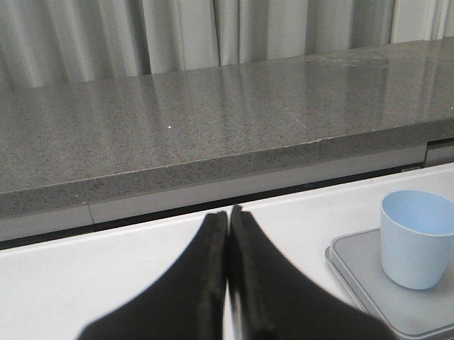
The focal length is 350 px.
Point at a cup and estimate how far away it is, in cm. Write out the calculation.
Pixel: (412, 242)
Endpoints: (417, 190), (417, 289)
Size in the image = 289 − 190 = 99 px
True size ≈ 10.1 cm
Depth = focal length × true size / size in the image = 350 × 10.1 / 99 = 35.7 cm
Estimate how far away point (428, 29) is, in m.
1.193
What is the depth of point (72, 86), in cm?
101.9
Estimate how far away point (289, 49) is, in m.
1.167
